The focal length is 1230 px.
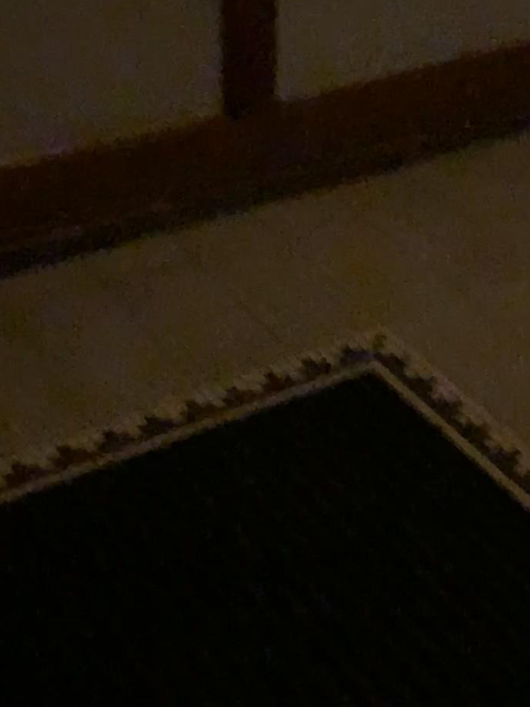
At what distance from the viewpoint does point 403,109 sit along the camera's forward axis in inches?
113

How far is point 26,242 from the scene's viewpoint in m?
2.50

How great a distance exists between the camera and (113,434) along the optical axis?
6.76 feet

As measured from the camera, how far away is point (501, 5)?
114 inches

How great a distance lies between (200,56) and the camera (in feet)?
8.29

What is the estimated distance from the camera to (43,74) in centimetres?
237

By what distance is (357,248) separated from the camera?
2.56 meters

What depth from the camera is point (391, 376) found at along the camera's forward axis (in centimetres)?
220
